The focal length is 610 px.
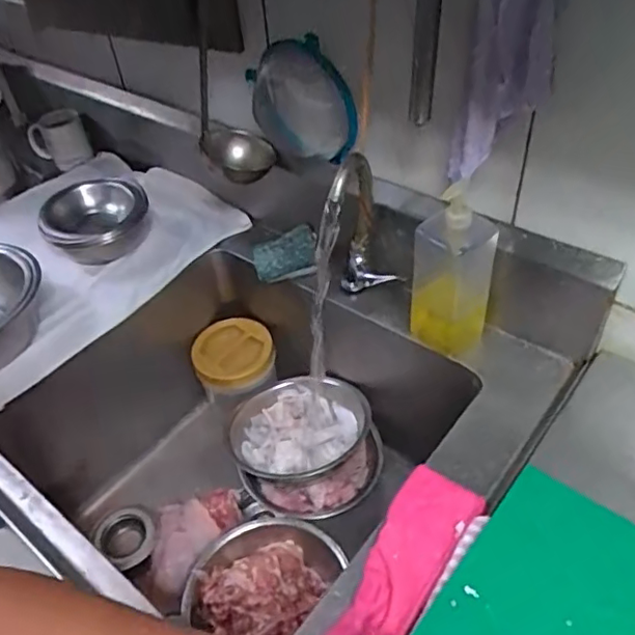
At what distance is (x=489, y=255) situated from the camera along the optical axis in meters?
0.71

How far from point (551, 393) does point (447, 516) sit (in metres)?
0.22

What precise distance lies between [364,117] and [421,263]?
202 millimetres

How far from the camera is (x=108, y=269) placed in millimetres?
1012

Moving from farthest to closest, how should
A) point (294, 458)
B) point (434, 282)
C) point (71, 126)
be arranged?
point (71, 126) > point (294, 458) > point (434, 282)

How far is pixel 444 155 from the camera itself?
2.489 ft

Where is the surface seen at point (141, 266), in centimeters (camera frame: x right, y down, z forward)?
(-29.6, -8.7, 102.2)

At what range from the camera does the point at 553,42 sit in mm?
598

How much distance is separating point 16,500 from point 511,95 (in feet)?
2.36

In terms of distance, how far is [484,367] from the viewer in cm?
80.8

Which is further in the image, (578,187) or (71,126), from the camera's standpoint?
(71,126)

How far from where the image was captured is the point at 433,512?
65.7cm

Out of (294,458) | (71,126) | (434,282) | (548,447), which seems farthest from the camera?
(71,126)

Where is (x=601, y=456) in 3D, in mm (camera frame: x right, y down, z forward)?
(321, 157, 686)

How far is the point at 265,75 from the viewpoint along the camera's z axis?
859 mm

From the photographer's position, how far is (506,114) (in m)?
0.66

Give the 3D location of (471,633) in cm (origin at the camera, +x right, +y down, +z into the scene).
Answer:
(13.8, 28.3, 54.4)

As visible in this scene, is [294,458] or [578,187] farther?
[294,458]

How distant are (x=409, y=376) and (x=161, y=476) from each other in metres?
0.46

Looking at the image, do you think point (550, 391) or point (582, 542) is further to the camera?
point (550, 391)

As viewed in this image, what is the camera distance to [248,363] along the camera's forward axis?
3.472 feet

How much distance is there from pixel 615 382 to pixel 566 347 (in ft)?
0.24

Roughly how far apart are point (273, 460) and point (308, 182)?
448mm
